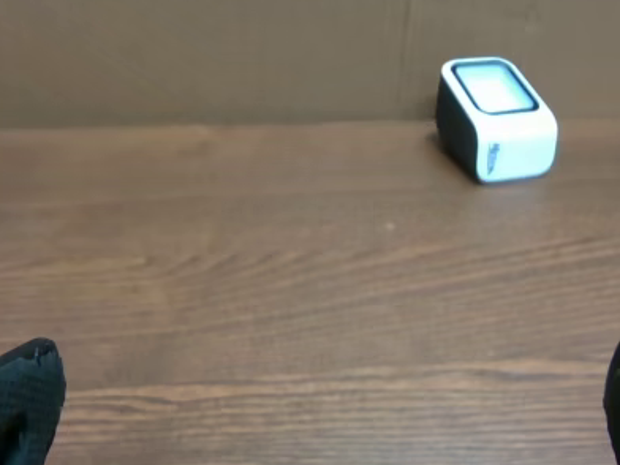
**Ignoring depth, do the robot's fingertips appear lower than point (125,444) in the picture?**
No.

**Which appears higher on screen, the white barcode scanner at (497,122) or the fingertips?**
The white barcode scanner at (497,122).

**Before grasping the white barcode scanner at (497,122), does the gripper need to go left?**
No.

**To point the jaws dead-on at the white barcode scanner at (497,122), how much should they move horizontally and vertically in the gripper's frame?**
Right by 0.165 metres; down by 0.088 metres.

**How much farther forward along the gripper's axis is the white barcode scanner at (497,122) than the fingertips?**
0.395 metres.

